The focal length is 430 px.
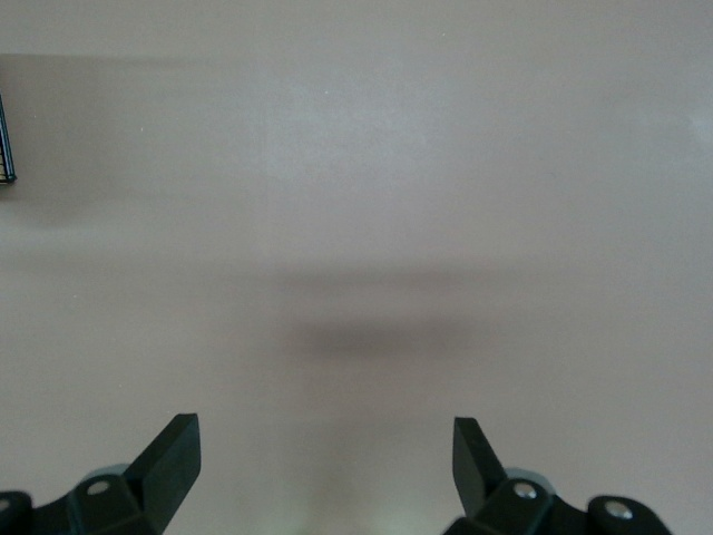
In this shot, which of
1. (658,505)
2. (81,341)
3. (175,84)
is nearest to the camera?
(175,84)

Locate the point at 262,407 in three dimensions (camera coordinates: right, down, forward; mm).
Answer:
(-139, 198, 617)

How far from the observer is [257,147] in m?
0.553

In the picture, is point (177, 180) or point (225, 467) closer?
point (177, 180)

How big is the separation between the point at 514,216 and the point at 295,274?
0.301 m

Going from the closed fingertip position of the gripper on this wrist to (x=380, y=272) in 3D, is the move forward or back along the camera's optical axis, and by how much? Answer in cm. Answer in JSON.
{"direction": "forward", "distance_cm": 41.8}

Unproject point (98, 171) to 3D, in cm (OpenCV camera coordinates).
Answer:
(-34.0, -12.8, 55.8)

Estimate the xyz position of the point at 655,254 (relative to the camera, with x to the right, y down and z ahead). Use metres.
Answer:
(0.401, -0.020, 0.578)

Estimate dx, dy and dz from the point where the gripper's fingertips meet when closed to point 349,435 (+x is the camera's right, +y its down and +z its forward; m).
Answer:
(-0.004, 0.181, 0.461)

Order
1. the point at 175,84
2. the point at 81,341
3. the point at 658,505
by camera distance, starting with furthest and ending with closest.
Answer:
the point at 658,505 → the point at 81,341 → the point at 175,84

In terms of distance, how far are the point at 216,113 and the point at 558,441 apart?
659mm

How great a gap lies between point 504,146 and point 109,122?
0.507 metres

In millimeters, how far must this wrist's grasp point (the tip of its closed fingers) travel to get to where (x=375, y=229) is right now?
425

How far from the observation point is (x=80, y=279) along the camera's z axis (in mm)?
583

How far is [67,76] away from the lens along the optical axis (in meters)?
0.537

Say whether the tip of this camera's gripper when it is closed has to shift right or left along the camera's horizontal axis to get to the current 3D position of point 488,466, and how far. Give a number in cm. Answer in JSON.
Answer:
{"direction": "right", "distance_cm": 4.6}

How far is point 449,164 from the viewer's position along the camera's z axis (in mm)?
557

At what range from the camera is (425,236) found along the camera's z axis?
57.4 cm

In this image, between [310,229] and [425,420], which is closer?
[310,229]

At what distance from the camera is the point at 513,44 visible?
1.741ft

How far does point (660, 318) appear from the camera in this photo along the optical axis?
0.594 meters

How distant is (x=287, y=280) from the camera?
584 mm

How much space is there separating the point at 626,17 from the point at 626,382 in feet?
1.585

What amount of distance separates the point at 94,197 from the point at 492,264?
0.537m

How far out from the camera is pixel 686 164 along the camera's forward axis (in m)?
0.557

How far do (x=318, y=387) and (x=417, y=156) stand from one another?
344 millimetres

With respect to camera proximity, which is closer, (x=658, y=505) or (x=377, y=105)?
(x=377, y=105)
